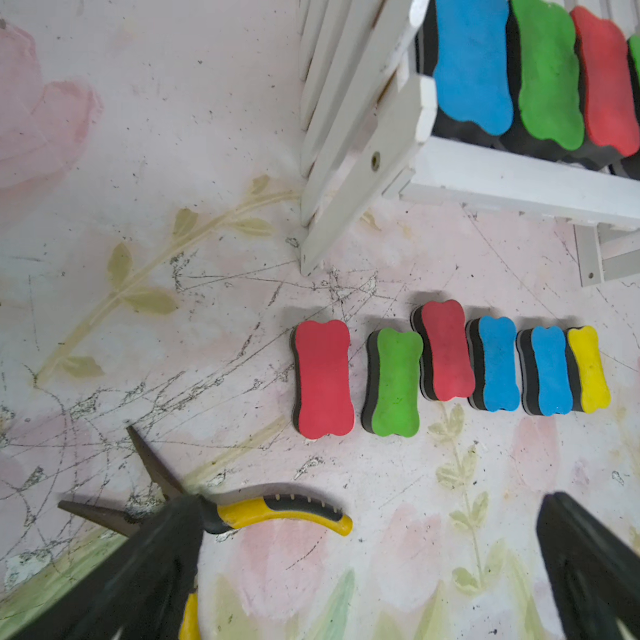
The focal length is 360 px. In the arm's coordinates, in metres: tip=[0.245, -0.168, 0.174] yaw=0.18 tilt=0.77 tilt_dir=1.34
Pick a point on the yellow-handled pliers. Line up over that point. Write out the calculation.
Yellow-handled pliers: pixel (282, 505)
Spot straight below the gripper: (283, 445)
Error right in the picture ≈ -0.001 m
Error up in the picture ≈ -0.031 m
Picture right, in the arm's axes = (cos(yaw), sin(yaw)) = (cos(0.18), sin(0.18)) = (0.984, 0.179)
Picture up, in the arm's axes = (-sin(yaw), cos(yaw)) = (-0.179, 0.984)
Move = error right · picture right + error up · picture up = -0.001 · (0.984, 0.179) + (-0.031) · (-0.179, 0.984) = (0.005, -0.031) m
Target = tip + move = (0.245, -0.168) + (0.005, -0.031) = (0.250, -0.199) m
Distance to move = √(0.005² + (-0.031)²) = 0.031 m
Already lined up (within 0.02 m)? 0.031 ≥ 0.02, so no
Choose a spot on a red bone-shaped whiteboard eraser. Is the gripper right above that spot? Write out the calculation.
Red bone-shaped whiteboard eraser: pixel (325, 414)
Spot straight below the gripper: (283, 445)
Error right in the picture ≈ 0.022 m
Error up in the picture ≈ 0.019 m
Picture right, in the arm's axes = (cos(yaw), sin(yaw)) = (cos(0.18), sin(0.18)) = (0.984, 0.179)
Picture up, in the arm's axes = (-sin(yaw), cos(yaw)) = (-0.179, 0.984)
Move = error right · picture right + error up · picture up = 0.022 · (0.984, 0.179) + 0.019 · (-0.179, 0.984) = (0.018, 0.023) m
Target = tip + move = (0.245, -0.168) + (0.018, 0.023) = (0.263, -0.145) m
Distance to move = √(0.018² + 0.023²) = 0.029 m
Lined up (within 0.02 m)? 0.029 ≥ 0.02, so no
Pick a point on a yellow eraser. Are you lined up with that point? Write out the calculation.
Yellow eraser: pixel (596, 396)
Spot straight below the gripper: (283, 445)
Error right in the picture ≈ 0.270 m
Error up in the picture ≈ 0.031 m
Picture right, in the arm's axes = (cos(yaw), sin(yaw)) = (cos(0.18), sin(0.18)) = (0.984, 0.179)
Picture up, in the arm's axes = (-sin(yaw), cos(yaw)) = (-0.179, 0.984)
Move = error right · picture right + error up · picture up = 0.270 · (0.984, 0.179) + 0.031 · (-0.179, 0.984) = (0.260, 0.079) m
Target = tip + move = (0.245, -0.168) + (0.260, 0.079) = (0.505, -0.089) m
Distance to move = √(0.260² + 0.079²) = 0.272 m
Lined up (within 0.02 m)? 0.272 ≥ 0.02, so no
